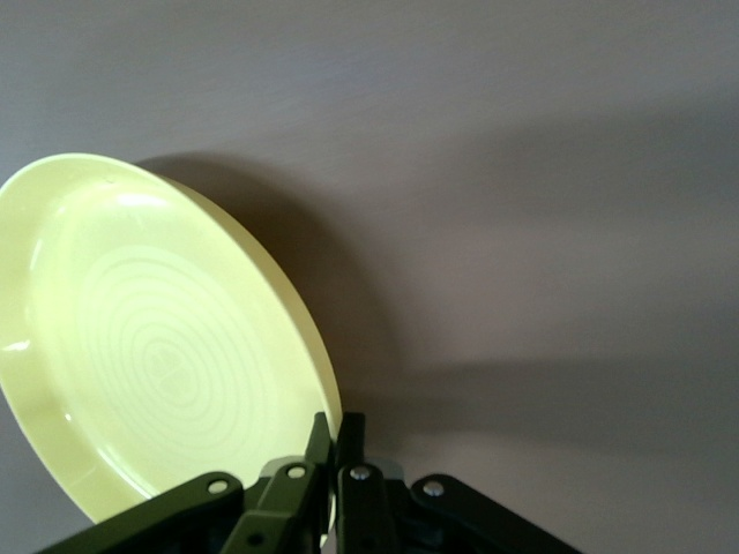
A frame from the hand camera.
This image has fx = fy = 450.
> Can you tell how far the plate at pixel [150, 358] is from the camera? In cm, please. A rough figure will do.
18 cm
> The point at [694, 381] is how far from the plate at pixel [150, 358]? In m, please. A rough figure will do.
0.20 m
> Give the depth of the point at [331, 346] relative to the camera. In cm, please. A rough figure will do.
18 cm
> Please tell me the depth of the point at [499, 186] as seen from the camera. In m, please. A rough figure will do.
0.14 m
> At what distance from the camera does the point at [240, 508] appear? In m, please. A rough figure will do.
0.11 m
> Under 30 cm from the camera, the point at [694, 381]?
Yes
